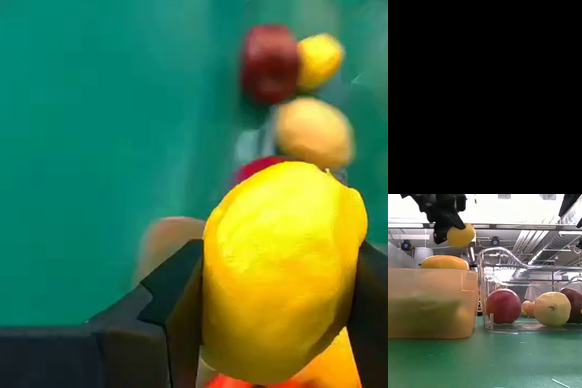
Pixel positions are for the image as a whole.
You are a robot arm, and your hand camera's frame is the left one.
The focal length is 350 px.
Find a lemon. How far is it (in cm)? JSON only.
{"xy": [285, 271], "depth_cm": 7.9}
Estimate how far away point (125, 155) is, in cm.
30.6
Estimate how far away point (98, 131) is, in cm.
30.5
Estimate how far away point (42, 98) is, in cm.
29.6
